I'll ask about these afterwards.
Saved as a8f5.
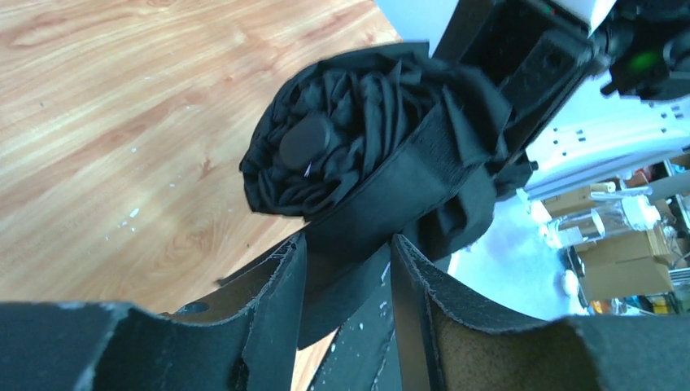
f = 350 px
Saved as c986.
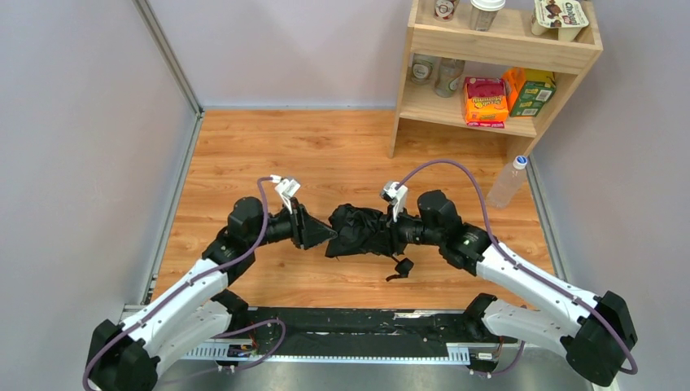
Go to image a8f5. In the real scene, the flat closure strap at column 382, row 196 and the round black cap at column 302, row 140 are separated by 1.4 in, point to point.
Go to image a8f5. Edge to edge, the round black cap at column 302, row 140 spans 0.9 in.
